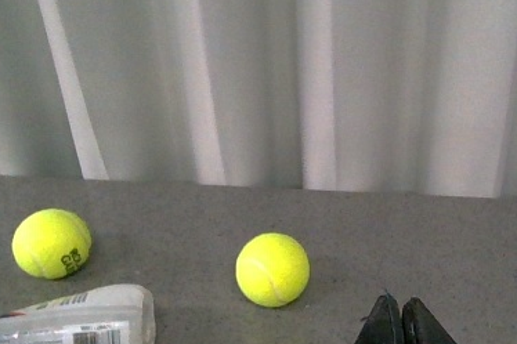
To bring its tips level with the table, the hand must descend 286 mm.
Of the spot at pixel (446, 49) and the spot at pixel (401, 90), the spot at pixel (446, 49) is higher.
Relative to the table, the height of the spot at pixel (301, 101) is 115 mm.
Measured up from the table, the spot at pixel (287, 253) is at 52 mm.
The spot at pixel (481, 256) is 0 mm above the table.
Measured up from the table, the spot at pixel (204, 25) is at 210 mm.
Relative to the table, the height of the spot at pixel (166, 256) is 0 mm.
